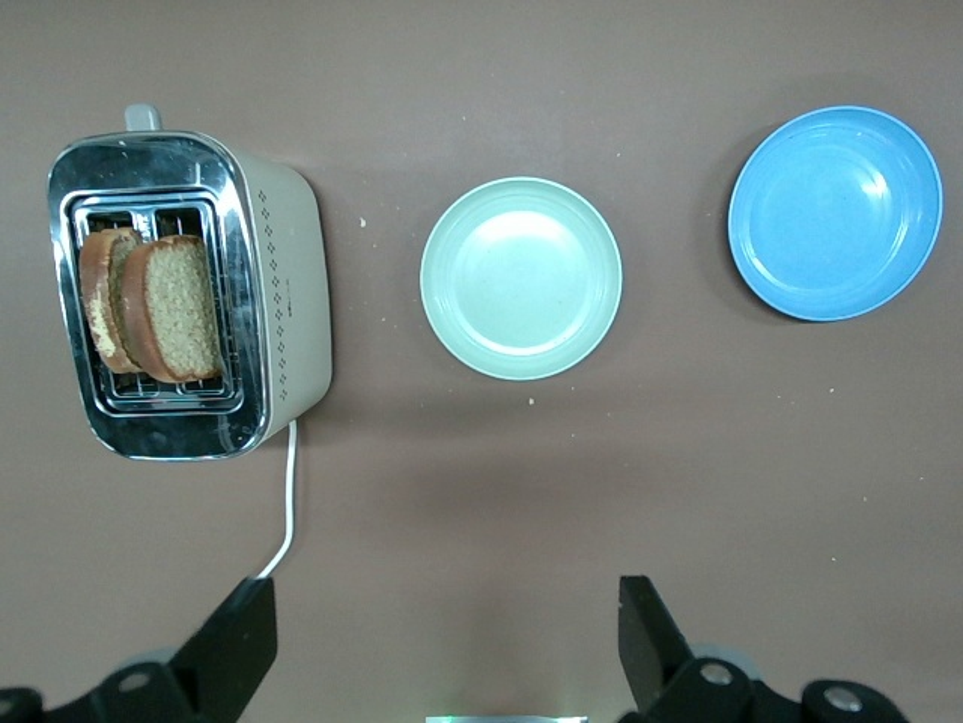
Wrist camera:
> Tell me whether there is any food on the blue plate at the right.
No, it's empty.
> For my lab report, what is the width of the mint-green plate at 519,276?
Around 20 cm, I'd say.
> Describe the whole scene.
A toaster with a shiny metal top and a light-coloured body sits on the left of a plain brownish-grey surface, with two slices of bread in it. To its right are an empty mint-green plate and an empty blue plate, with a few crumbs scattered around. Two black gripper fingers reach in from the bottom of the view.
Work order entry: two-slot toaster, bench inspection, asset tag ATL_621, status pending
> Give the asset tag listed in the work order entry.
ATL_621
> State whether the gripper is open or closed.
Open.
